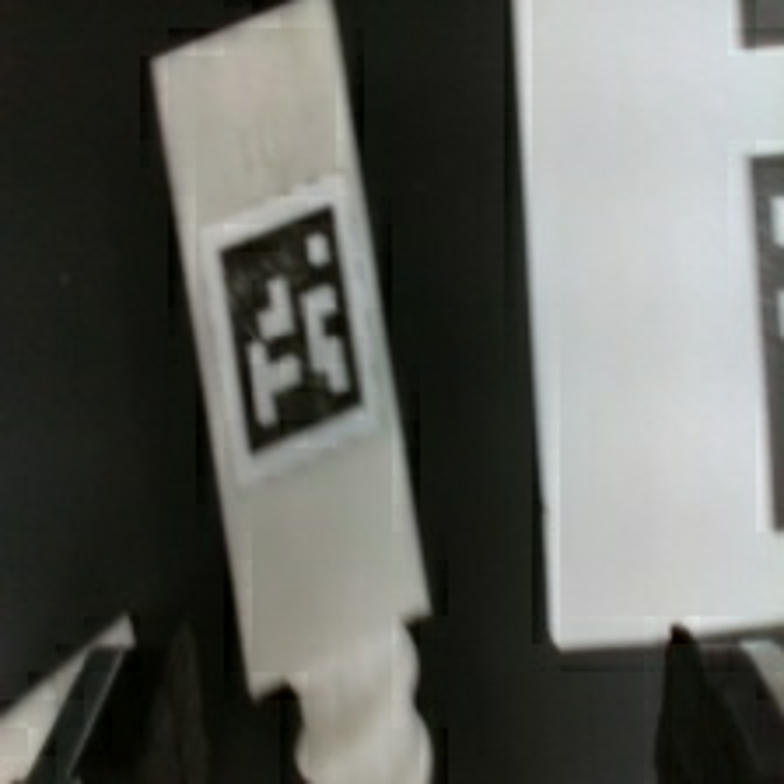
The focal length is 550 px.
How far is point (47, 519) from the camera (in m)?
0.12
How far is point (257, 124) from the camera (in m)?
0.09
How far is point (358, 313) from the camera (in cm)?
9.4
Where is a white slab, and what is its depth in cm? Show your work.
Pixel: (323, 554)
Edge pixels: (202, 358), (382, 330)
Size in pixels = √((382 - 202)² + (358 - 330)²) = 182 px
Real size ≈ 3.0 cm
Depth = focal length × real size / size in pixels = 550 × 3.0 / 182 = 9.1 cm
